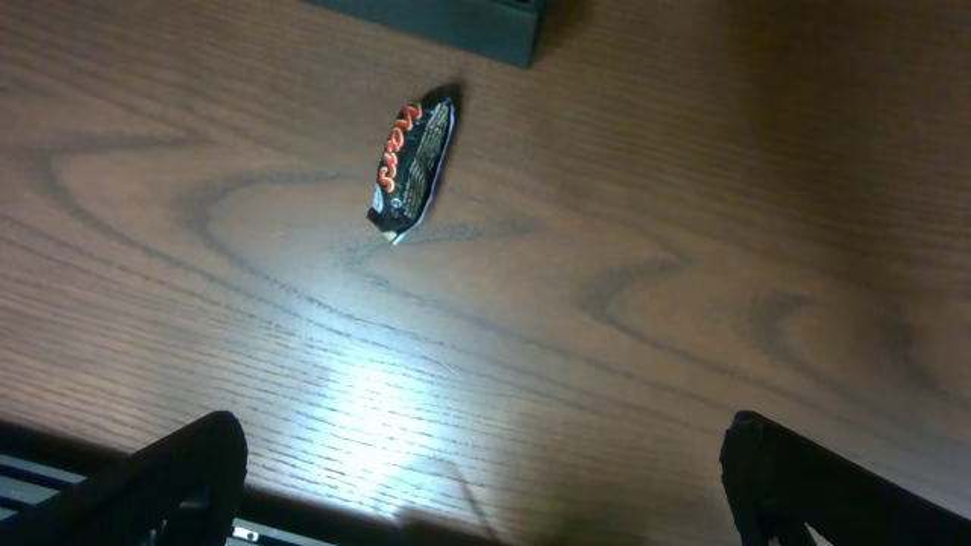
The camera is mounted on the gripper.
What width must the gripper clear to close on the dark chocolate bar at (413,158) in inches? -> 1.2in.
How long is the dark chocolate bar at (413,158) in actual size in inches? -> 3.4in.
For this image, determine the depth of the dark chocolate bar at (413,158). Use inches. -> 9.8in.
